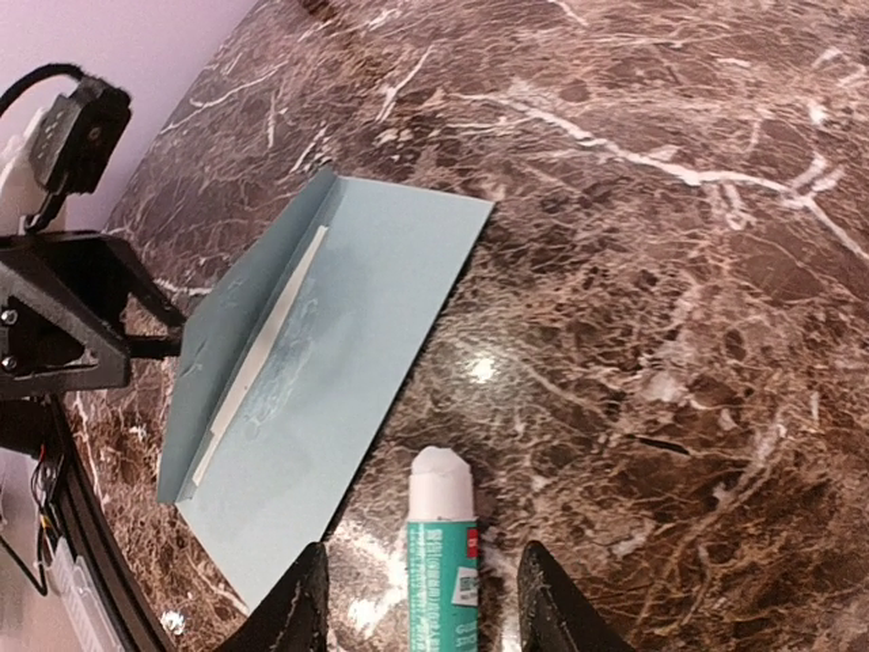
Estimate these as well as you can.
| width (the small white cap @ x=441, y=482) | 0.021 m. |
| the small glue stick z-depth | 0.140 m. |
| depth to the small white cap @ x=441, y=482 | 0.148 m. |
